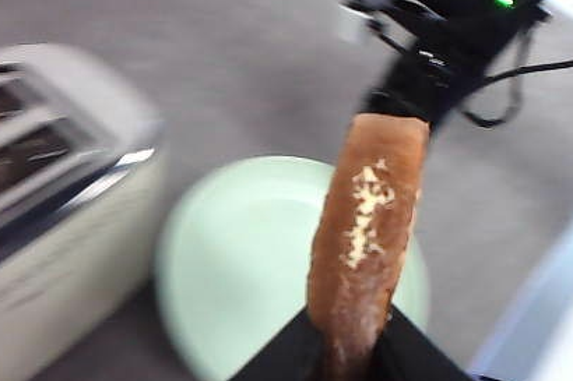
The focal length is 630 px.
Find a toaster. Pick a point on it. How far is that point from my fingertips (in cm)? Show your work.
Where the fingertips would meet: at (348, 317), depth ≈ 13.3 cm
Toaster: at (20, 247), depth ≈ 37.9 cm
Ahead = object depth − fingertip depth = 37.9 − 13.3 = 24.6 cm
Right of the fingertips ≈ -19.5 cm
Down from the fingertips ≈ 0.8 cm
Distance = √(ahead² + right² + down²) = √(24.6² + (-19.5)² + 0.8²) = 31.4 cm
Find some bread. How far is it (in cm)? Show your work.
Pixel: (361, 237)
Opposite edges: (314, 245), (402, 267)
Size in the image = √((402 − 314)² + (267 − 245)²) = 91 px
Actual size ≈ 1.6 cm
Distance from the camera = focal length × actual size / size in the image = 630 × 1.6 / 91 = 11.1 cm
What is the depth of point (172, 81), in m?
0.743
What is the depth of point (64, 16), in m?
0.779
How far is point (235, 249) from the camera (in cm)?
57.1
